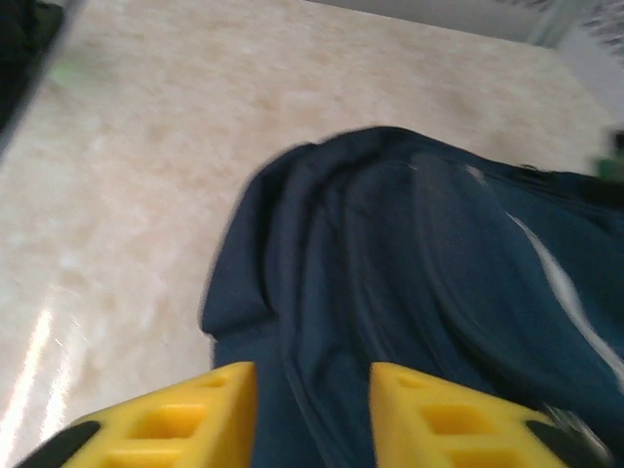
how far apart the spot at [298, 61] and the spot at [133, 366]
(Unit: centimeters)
approximately 37.3 centimeters

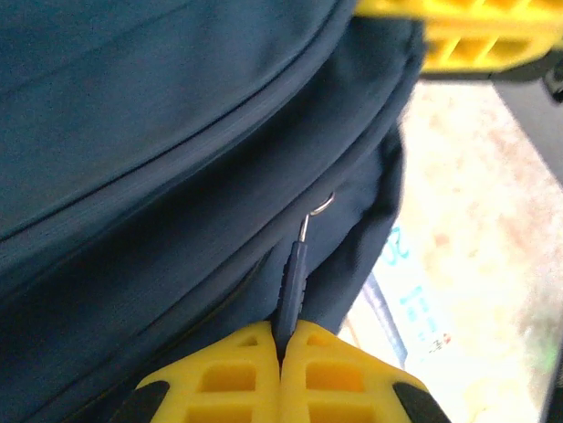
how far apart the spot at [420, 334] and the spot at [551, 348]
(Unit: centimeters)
approximately 19.7 centimeters

